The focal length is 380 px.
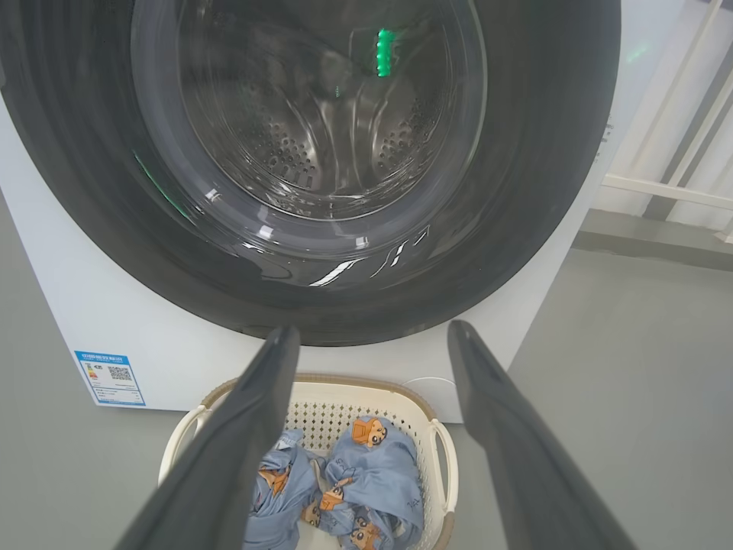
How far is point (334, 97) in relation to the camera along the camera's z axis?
361 mm

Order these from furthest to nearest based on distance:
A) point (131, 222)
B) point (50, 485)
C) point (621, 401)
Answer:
point (621, 401) > point (50, 485) > point (131, 222)

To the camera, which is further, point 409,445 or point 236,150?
point 409,445

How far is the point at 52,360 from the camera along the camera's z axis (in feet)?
1.988

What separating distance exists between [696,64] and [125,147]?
142.5cm

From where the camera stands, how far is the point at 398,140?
0.375m

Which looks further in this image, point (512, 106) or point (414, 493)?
point (414, 493)

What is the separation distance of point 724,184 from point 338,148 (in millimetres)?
1415

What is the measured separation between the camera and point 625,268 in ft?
3.653

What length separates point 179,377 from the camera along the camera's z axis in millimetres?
503

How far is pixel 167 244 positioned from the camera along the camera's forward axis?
14.21 inches

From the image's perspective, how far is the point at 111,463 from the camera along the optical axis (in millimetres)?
497

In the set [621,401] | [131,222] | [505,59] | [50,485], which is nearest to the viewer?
[505,59]

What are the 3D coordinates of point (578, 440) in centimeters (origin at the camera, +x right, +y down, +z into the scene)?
(35.0, 27.4, 60.9)

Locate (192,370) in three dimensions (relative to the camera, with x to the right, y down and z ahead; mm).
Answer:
(-224, 122, 495)

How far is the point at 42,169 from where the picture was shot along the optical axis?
31.3 cm

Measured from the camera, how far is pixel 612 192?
127.3cm

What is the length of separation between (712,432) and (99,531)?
0.965 metres

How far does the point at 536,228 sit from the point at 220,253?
0.301 meters

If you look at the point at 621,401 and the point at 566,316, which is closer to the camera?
the point at 621,401

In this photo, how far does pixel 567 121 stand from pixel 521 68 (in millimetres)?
55

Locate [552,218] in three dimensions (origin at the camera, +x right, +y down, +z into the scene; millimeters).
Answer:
(164, -49, 325)

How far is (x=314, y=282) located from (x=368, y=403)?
206 mm
